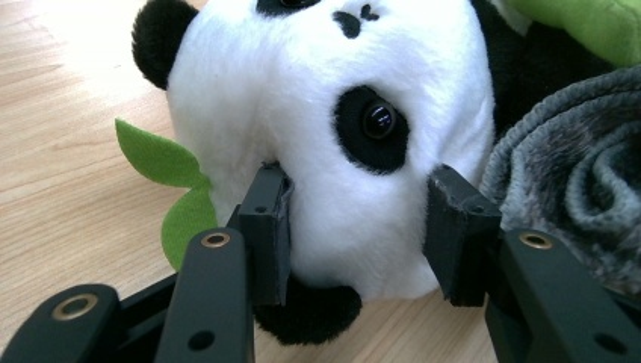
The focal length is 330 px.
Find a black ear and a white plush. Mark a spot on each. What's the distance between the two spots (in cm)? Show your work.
Black ear: pixel (165, 17), depth ≈ 10.2 cm
White plush: pixel (265, 70), depth ≈ 10.0 cm
Difference across the image ≈ 3.6 cm
Depth difference = 10.2 − 10.0 = 0.2 cm
Total distance = √(difference across the image² + depth difference²) = √(3.6² + 0.2²) = 3.6 cm
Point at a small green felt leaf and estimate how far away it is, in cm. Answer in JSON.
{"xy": [165, 162], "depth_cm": 12.1}
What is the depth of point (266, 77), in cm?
10.0
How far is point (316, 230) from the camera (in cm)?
8.9
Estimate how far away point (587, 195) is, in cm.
10.7
